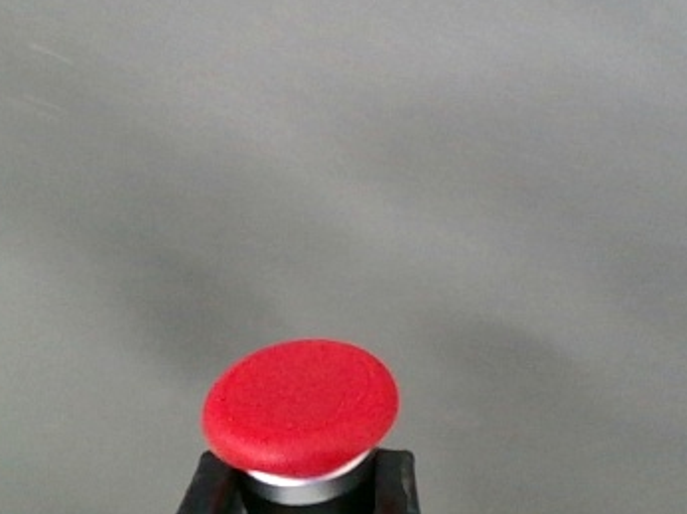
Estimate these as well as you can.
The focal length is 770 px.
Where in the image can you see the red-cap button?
(x=300, y=439)

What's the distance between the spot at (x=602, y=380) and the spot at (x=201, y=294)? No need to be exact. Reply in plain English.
The direct distance between the spot at (x=602, y=380) and the spot at (x=201, y=294) works out to 134 mm.

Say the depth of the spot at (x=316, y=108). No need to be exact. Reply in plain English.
From the look of it, the spot at (x=316, y=108) is 224 mm from the camera.

